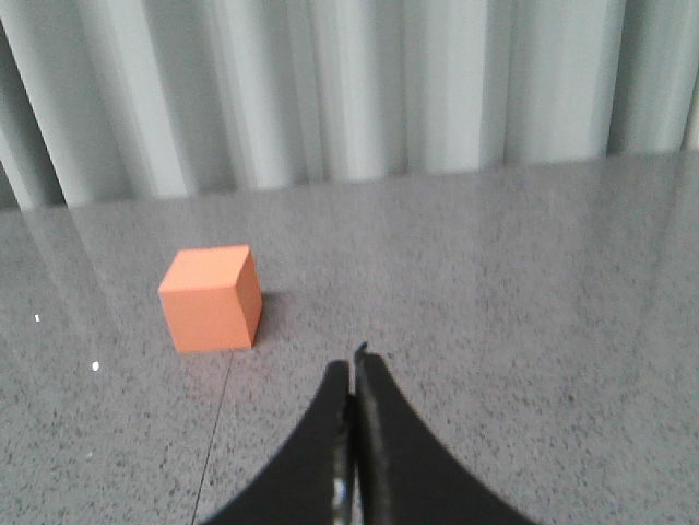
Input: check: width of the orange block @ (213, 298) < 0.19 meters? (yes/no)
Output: Yes
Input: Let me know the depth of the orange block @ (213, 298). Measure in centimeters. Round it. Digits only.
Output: 41
